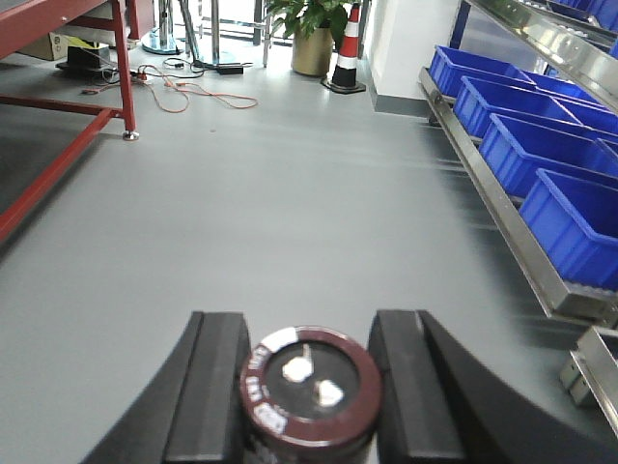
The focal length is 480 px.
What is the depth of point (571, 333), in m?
1.62
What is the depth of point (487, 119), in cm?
194.1
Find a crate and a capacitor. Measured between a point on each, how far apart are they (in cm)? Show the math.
Crate: pixel (570, 213), depth ≈ 127.3 cm
Capacitor: pixel (310, 382), depth ≈ 9.9 cm
Gap across the image ≈ 68.4 cm
Depth gap = 127.3 − 9.9 = 117.4 cm
Straight-line distance = √(gap across the image² + depth gap²) = √(68.4² + 117.4²) = 135.9 cm
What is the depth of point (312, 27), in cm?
301.1
